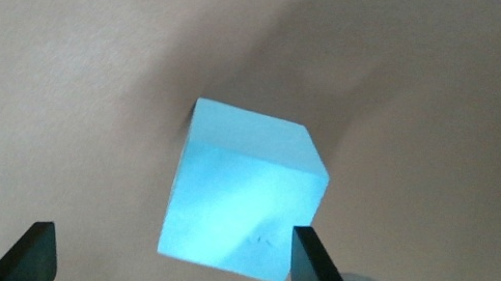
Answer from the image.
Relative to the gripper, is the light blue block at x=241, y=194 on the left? no
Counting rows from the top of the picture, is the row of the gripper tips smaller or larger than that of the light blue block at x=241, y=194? larger
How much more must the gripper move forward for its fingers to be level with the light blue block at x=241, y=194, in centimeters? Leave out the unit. 0.8
